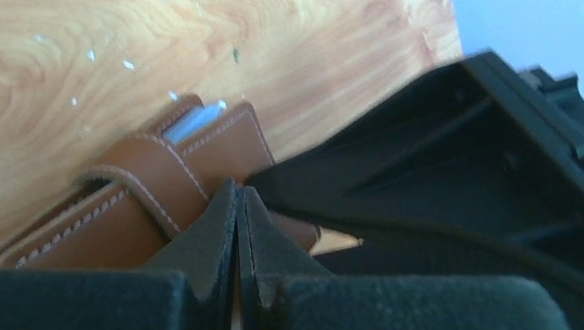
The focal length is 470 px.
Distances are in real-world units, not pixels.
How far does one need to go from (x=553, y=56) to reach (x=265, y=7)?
508 millimetres

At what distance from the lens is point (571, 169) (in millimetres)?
106

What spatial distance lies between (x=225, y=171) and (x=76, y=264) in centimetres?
5.8

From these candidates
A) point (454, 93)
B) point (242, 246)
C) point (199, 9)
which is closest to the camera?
point (242, 246)

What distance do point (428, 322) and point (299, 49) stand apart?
0.726 ft

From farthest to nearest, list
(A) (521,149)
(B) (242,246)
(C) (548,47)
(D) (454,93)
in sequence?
(C) (548,47), (D) (454,93), (A) (521,149), (B) (242,246)

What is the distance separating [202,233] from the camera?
10.3cm

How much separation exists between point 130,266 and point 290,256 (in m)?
0.05

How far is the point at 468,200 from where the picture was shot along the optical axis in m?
0.12

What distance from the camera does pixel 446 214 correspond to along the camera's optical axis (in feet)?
0.40

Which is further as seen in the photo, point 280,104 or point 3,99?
point 280,104

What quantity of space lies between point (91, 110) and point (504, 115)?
0.372ft

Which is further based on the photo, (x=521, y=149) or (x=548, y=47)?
(x=548, y=47)

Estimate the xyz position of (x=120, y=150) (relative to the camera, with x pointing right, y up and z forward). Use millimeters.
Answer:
(-48, 4, 126)

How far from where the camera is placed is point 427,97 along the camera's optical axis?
0.15 metres

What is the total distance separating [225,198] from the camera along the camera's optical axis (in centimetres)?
13.1

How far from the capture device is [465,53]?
638mm

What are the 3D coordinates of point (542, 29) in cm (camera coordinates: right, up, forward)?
(30.2, 16.5, 59.3)

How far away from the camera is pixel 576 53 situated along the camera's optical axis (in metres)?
0.59

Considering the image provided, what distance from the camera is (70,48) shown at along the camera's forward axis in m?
0.13

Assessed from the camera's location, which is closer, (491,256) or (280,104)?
(491,256)

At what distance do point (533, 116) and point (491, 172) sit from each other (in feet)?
0.06

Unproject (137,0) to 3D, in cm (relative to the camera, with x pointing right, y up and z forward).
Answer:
(-5.2, 5.6, 15.1)
